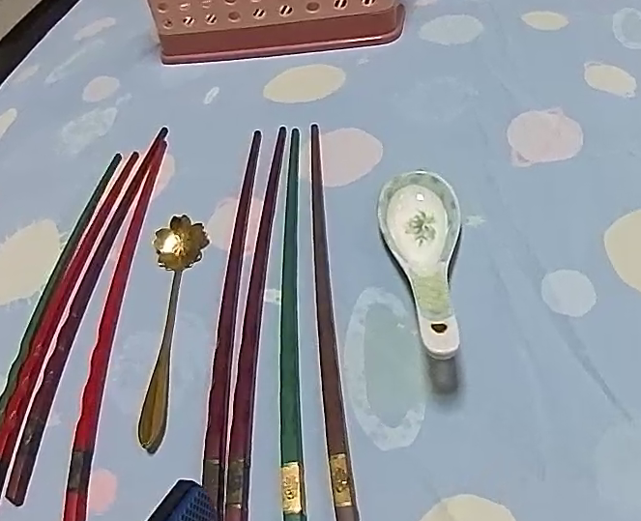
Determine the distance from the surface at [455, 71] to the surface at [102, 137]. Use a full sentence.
The direct distance between the surface at [455, 71] and the surface at [102, 137] works out to 23.4 cm.

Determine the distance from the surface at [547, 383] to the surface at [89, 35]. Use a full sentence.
The direct distance between the surface at [547, 383] and the surface at [89, 35] works out to 50.5 cm.

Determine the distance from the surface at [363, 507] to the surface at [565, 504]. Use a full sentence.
The direct distance between the surface at [363, 507] and the surface at [565, 504] works out to 7.0 cm.

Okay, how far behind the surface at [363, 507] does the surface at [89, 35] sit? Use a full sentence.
Along the optical axis, the surface at [89, 35] is offset behind the surface at [363, 507] by 31.9 cm.

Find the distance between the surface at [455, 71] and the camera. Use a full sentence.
From the lens, the surface at [455, 71] is about 35.7 cm away.

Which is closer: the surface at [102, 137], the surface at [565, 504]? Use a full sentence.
Between the surface at [102, 137] and the surface at [565, 504], the one closer to the camera is the surface at [565, 504].

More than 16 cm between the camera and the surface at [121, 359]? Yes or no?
yes

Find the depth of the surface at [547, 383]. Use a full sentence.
The distance from the camera to the surface at [547, 383] is 20.9 cm.

